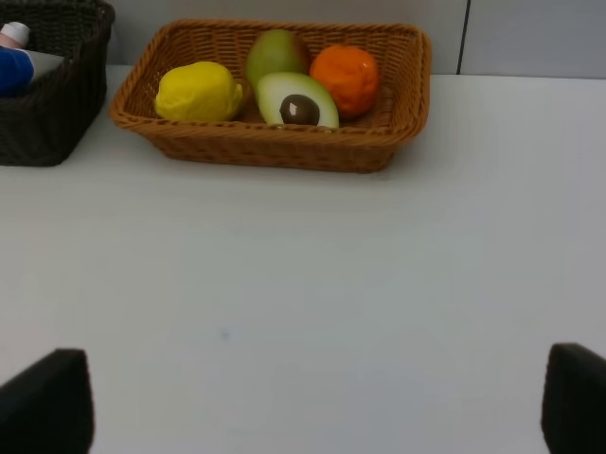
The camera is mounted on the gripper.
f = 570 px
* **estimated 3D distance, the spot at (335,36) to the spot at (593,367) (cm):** 57
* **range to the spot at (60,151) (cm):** 59
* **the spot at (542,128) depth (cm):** 59
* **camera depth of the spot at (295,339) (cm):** 44
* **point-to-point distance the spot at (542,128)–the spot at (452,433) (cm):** 35
